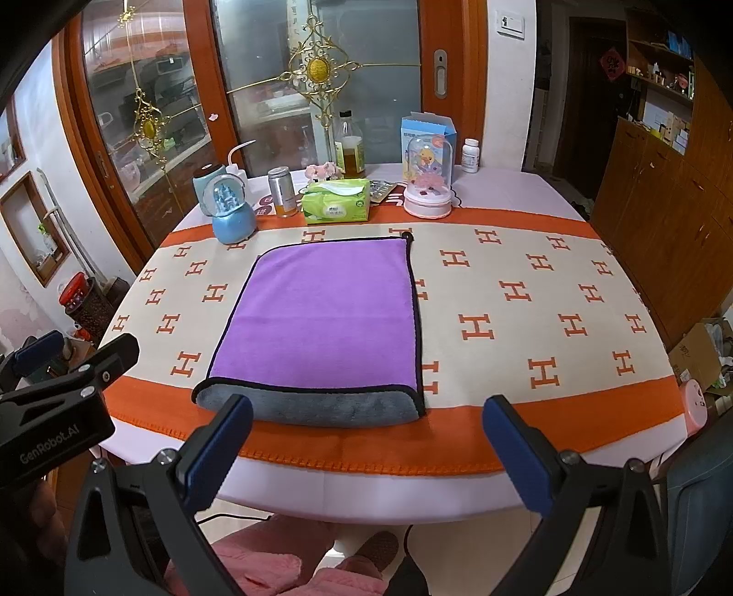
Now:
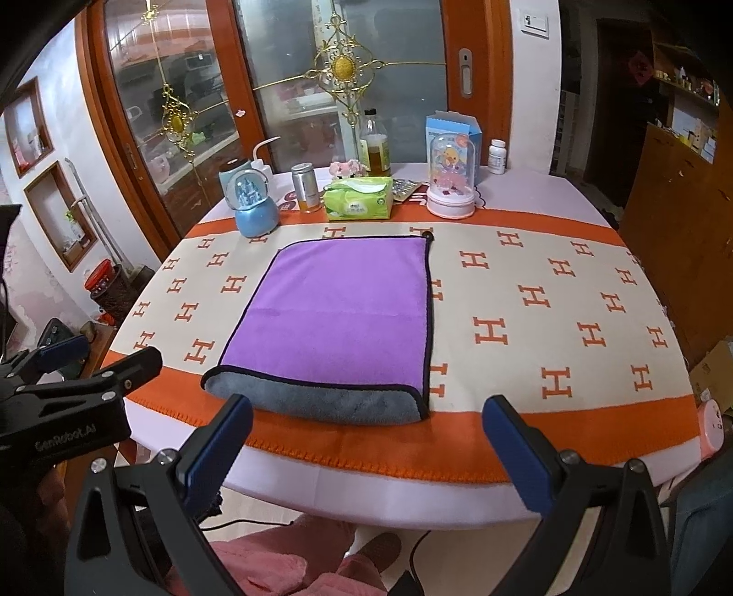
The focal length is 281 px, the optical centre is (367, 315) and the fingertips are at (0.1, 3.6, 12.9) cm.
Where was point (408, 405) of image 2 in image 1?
[406, 404]
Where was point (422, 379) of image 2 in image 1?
[415, 378]
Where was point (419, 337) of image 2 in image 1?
[410, 338]
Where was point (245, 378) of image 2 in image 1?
[239, 389]
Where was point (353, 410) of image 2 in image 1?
[352, 413]
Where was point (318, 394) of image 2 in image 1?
[315, 400]
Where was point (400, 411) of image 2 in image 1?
[399, 411]
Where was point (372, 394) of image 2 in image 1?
[369, 396]
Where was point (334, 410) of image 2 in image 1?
[333, 415]
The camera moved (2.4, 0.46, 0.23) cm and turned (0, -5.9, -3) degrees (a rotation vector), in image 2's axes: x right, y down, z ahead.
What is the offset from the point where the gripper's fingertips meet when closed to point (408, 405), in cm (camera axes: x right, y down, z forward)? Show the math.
Same point in image 1: (406, 404)
Lens distortion: small
With the camera's turn undone = (406, 404) rotated by (0, 5.9, 3) degrees = (431, 408)
Disparity in x = 431 − 408 = 23 px
Pixels from centre = 431 − 367 = 64 px
Depth = (focal length × move right − pixels from centre × move ahead) ÷ disparity = (281 × 2.4 − 64 × 0.23) ÷ 23 = (674.4 − 14.72) ÷ 23 = 659.68 ÷ 23 = 28.7 cm
Right of the camera ≈ 4.4 cm
Down from the camera ≈ 9.6 cm
Offset = (right, down, depth) − fingertips = (4.4, 9.6, 28.7) − (0.1, 3.6, 12.9) = (4.3, 6.0, 15.8) cm
If I closed now, would that point be between the fingertips? no
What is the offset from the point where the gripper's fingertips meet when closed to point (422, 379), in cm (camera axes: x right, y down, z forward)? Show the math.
Same point in image 1: (415, 378)
Lens distortion: small
With the camera's turn undone = (415, 378) rotated by (0, 5.9, 3) degrees = (442, 383)
Disparity in x = 442 − 422 = 20 px
Pixels from centre = 442 − 367 = 75 px
Depth = (focal length × move right − pixels from centre × move ahead) ÷ disparity = (281 × 2.4 − 75 × 0.23) ÷ 20 = (674.4 − 17.25) ÷ 20 = 657.15 ÷ 20 = 32.9 cm
Right of the camera ≈ 6.6 cm
Down from the camera ≈ 7.8 cm
Offset = (right, down, depth) − fingertips = (6.6, 7.8, 32.9) − (0.1, 3.6, 12.9) = (6.5, 4.2, 20.0) cm
If I closed now, would that point be between the fingertips? no
